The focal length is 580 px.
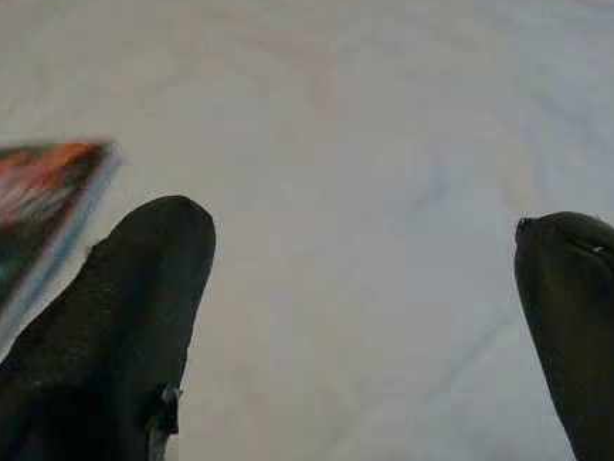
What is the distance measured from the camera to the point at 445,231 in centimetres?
37.4

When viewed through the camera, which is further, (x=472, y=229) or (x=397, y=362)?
(x=472, y=229)

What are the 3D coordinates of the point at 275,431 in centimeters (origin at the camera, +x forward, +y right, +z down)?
(30.8, -1.6, 10.3)

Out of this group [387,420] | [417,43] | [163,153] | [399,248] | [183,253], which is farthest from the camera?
[417,43]

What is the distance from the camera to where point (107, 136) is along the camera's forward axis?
1.706 ft

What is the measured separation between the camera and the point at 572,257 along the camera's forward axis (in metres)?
0.08

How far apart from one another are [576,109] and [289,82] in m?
0.26

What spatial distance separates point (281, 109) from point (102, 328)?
1.523ft

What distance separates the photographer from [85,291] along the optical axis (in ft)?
0.23

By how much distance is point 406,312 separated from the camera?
33.6 cm

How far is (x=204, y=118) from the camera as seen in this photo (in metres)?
0.52

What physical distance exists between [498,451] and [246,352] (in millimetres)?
141

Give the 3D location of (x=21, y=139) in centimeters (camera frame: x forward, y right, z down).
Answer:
(53.7, -26.5, -8.4)

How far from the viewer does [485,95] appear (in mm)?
481

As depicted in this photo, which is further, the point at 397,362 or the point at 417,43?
the point at 417,43

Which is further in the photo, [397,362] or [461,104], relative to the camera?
[461,104]

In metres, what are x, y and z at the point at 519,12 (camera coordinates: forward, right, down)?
(0.589, 0.223, -0.229)

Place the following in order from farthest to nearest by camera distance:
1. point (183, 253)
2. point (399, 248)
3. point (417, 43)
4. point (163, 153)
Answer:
point (417, 43) → point (163, 153) → point (399, 248) → point (183, 253)

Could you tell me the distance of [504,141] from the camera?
17.04 inches

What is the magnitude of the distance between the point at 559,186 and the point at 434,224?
0.09 meters

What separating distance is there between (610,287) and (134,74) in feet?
1.99

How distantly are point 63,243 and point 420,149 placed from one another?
27.1 cm

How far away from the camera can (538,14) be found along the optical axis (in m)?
0.58
